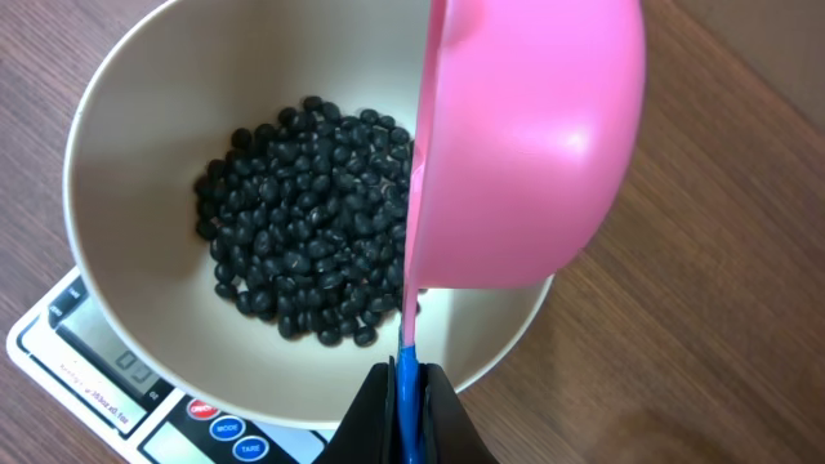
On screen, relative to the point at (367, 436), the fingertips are higher.
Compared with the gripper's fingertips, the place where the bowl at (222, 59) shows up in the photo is higher.
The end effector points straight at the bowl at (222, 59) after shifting 7.7 cm to the left and 6.4 cm up.
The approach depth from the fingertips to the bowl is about 11.2 cm.
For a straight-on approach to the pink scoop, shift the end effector 2.1 cm to the right and 6.5 cm up.
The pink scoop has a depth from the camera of 6.9 cm.
